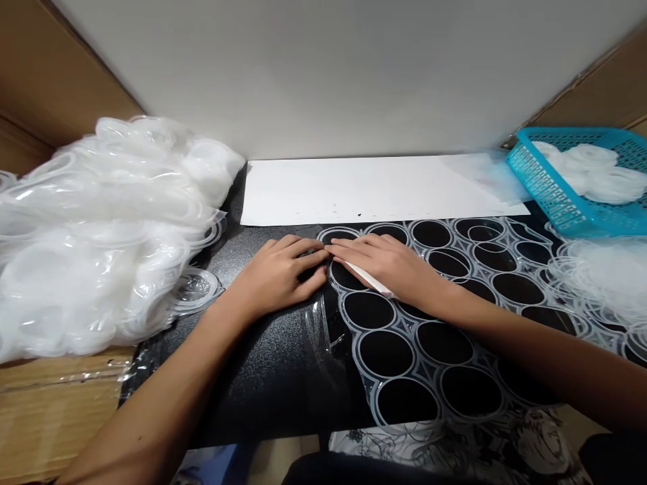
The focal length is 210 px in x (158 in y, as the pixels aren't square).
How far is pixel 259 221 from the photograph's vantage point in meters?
0.325

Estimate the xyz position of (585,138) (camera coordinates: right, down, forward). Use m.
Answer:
(0.469, -0.248, 0.379)

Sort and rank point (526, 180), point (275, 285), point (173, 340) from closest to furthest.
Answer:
point (275, 285) < point (173, 340) < point (526, 180)

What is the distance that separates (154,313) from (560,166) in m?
0.676

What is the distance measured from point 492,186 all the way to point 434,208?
0.139 meters

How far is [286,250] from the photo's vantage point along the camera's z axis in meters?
0.244

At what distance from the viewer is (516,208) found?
1.197ft

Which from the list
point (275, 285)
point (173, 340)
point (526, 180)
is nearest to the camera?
point (275, 285)

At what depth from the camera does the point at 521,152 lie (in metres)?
0.369

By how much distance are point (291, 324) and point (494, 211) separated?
396 mm

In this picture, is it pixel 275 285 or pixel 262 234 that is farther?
pixel 262 234

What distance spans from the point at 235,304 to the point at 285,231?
15.5 centimetres

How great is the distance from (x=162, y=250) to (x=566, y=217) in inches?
21.84

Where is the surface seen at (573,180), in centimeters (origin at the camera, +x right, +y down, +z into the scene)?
(42.0, -14.0, 35.7)

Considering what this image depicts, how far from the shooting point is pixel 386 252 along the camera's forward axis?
0.792 feet

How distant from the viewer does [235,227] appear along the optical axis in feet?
1.056

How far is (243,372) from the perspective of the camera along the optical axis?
0.782 ft

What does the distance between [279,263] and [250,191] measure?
8.32 inches

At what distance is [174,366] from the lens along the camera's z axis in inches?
7.75

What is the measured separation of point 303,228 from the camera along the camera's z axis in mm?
327

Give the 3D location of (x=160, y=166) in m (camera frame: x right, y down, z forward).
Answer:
(-0.208, -0.129, 0.259)

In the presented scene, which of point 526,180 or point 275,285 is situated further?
point 526,180
